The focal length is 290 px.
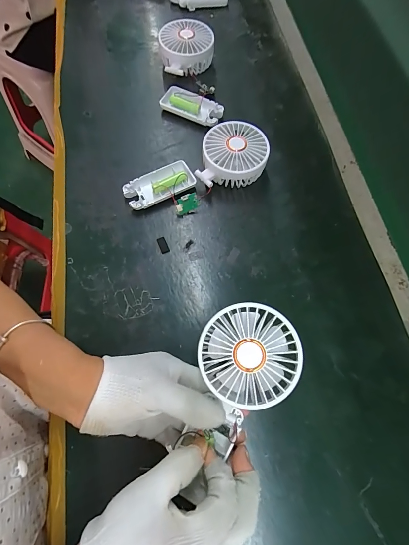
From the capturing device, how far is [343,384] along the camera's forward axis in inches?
12.54

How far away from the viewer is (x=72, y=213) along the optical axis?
15.34 inches

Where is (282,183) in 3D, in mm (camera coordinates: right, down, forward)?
(111, -126, 414)

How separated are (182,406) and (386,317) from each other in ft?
0.887

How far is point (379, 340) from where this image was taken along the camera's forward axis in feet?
1.115

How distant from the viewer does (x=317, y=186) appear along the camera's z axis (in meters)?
0.415

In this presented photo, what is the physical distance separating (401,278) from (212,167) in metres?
0.283

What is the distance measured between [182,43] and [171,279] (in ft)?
1.265

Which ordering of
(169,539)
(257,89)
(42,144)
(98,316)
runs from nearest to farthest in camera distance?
(169,539)
(98,316)
(257,89)
(42,144)

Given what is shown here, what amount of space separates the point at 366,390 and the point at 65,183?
18.04 inches

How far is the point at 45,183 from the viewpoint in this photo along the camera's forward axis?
3.937ft

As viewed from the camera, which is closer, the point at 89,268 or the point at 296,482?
the point at 296,482

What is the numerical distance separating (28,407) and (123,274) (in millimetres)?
167

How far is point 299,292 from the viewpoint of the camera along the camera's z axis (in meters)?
0.358

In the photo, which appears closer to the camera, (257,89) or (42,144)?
(257,89)

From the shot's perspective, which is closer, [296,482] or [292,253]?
[296,482]

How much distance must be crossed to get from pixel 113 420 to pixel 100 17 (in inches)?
26.66

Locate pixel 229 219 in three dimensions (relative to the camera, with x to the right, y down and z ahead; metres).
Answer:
(0.034, -0.073, 0.396)

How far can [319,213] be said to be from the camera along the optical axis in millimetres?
403

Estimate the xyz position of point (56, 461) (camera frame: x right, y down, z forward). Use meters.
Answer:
(-0.148, 0.189, 0.292)

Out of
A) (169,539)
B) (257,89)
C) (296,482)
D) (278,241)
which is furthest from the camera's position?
(257,89)

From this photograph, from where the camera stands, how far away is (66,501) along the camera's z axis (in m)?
0.275

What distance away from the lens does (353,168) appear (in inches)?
17.10
